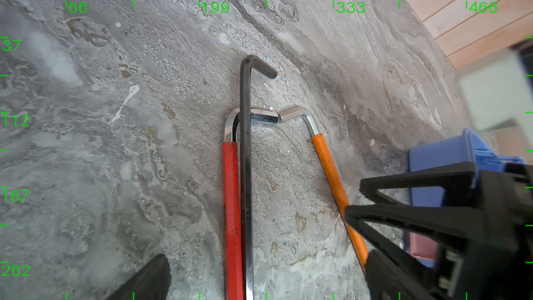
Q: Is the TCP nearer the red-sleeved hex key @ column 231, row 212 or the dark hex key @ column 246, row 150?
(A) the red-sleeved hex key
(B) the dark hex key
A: (A)
